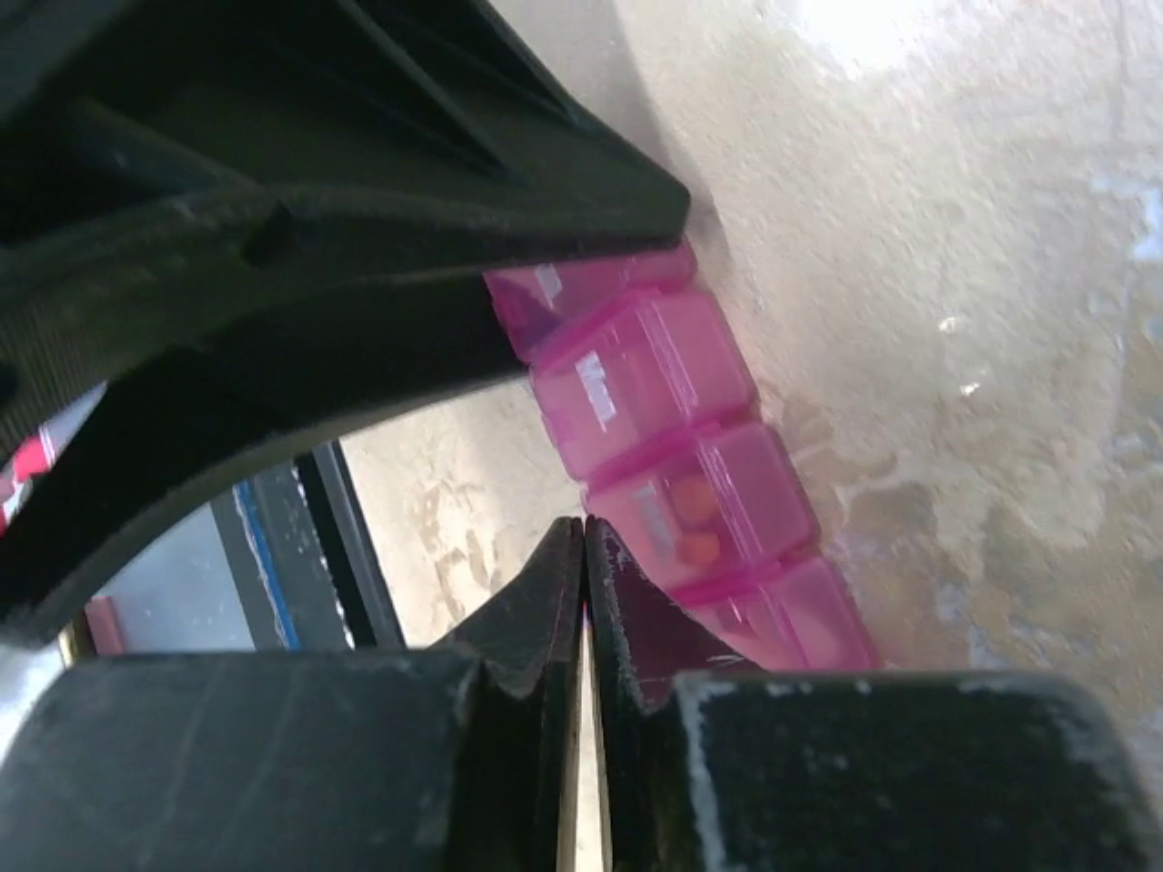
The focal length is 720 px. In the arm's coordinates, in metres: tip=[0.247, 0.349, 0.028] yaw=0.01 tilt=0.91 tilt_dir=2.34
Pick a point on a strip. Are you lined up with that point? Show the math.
Strip: pixel (644, 391)
Spot straight below the gripper: (659, 503)
Error right in the picture ≈ 0.011 m (measured in the arm's xy plane; from this camera angle, the point appears left of the landing spot)
Error up in the picture ≈ 0.031 m
Picture right, in the arm's axes = (cos(yaw), sin(yaw)) = (cos(0.01), sin(0.01)) = (1.000, 0.010)
Picture up, in the arm's axes = (-sin(yaw), cos(yaw)) = (-0.010, 1.000)
Move = error right · picture right + error up · picture up = 0.011 · (1.000, 0.010) + 0.031 · (-0.010, 1.000) = (0.011, 0.031) m
Goal = tip + move = (0.247, 0.349) + (0.011, 0.031) = (0.258, 0.380) m
Distance to move = √(0.011² + 0.031²) = 0.033 m
Lined up (within 0.02 m)? 0.033 ≥ 0.02, so no
